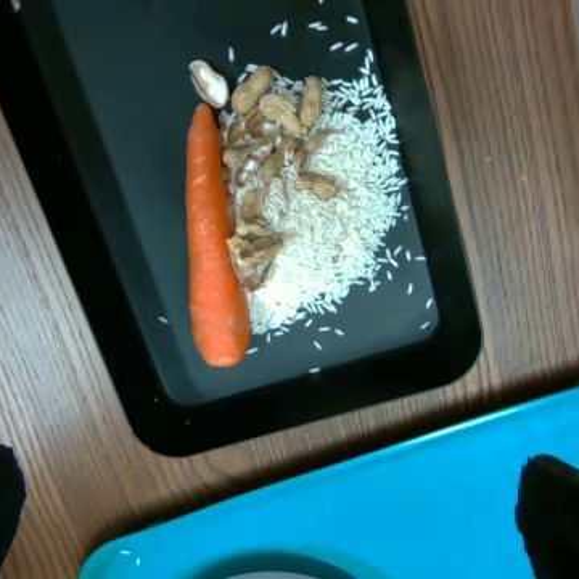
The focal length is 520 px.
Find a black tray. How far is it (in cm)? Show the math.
Position in the image: (86, 66)
Edge pixels: (54, 233), (434, 130)
Size in pixels = sqrt((434 - 54)^2 + (233 - 130)^2) = 394 px
Actual size ≈ 19.2 cm
Depth = focal length * actual size / size in pixels = 520 * 19.2 / 394 = 25.3 cm
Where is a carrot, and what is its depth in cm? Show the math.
Position in the image: (217, 306)
Edge pixels: (200, 105), (224, 366)
Size in pixels = sqrt((224 - 200)^2 + (366 - 105)^2) = 262 px
Actual size ≈ 13.4 cm
Depth = focal length * actual size / size in pixels = 520 * 13.4 / 262 = 26.6 cm
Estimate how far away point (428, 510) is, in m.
0.329
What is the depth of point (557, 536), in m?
0.084
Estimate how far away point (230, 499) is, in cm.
31.7
